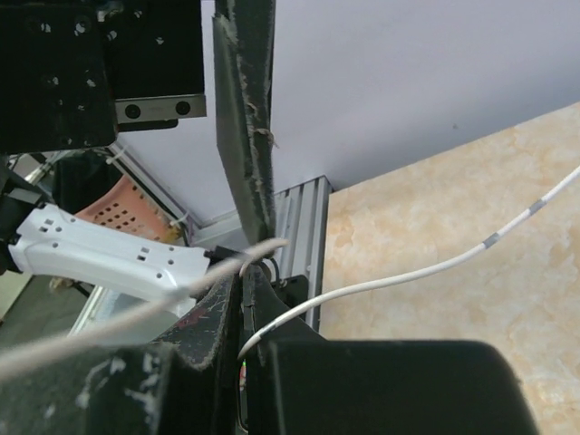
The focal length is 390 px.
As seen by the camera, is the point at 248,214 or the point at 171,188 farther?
the point at 171,188

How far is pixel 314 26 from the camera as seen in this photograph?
517 mm

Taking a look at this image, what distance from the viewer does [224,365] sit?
0.060m

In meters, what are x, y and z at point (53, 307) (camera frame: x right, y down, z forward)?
(-1.818, 0.695, 2.843)

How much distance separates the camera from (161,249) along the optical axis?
39.4cm

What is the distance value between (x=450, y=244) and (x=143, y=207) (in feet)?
1.820

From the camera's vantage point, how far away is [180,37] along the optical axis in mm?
148

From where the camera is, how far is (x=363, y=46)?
1.738 ft

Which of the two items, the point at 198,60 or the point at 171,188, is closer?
the point at 198,60

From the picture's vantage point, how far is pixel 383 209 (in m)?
0.551

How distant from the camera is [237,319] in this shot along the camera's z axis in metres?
0.093

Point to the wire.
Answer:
(434, 269)

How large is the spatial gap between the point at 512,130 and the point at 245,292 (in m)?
0.523

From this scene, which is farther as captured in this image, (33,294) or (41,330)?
(33,294)

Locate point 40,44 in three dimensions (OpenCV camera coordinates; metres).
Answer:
(-0.084, -0.058, 0.124)

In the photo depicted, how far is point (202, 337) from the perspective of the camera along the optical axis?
78mm

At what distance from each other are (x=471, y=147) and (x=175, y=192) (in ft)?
1.684

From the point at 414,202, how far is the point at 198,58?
427 millimetres
